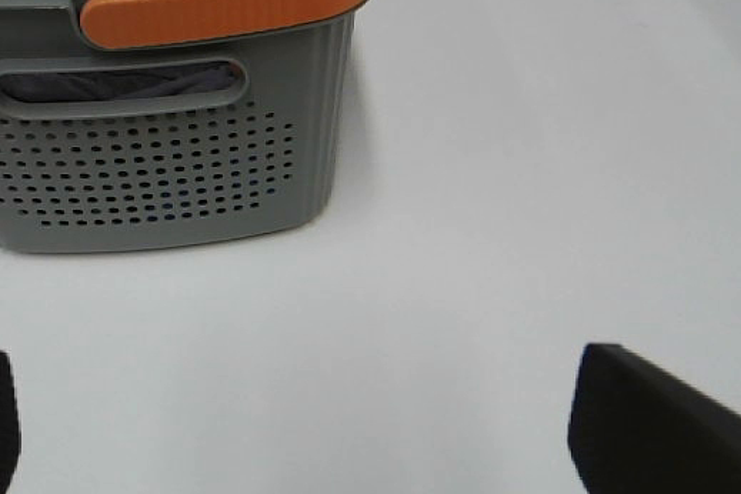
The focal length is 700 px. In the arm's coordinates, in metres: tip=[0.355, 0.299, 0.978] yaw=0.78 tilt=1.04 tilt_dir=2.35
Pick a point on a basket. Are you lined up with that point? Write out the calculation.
Basket: at (162, 173)
Going straight down, the gripper lands: below the picture
Offset right in the picture ≈ -0.069 m
Offset up in the picture ≈ 0.210 m
Picture right, in the arm's axes = (cos(yaw), sin(yaw)) = (cos(0.78), sin(0.78)) = (0.711, 0.703)
Picture up, in the arm's axes = (-sin(yaw), cos(yaw)) = (-0.703, 0.711)
Move = offset right · picture right + offset up · picture up = -0.069 · (0.711, 0.703) + 0.210 · (-0.703, 0.711) = (-0.197, 0.101) m
Goal = tip + move = (0.355, 0.299) + (-0.197, 0.101) = (0.158, 0.400) m
Distance to move = √((-0.197)² + 0.101²) = 0.221 m
Lined up (within 0.02 m)? 0.221 ≥ 0.02, so no
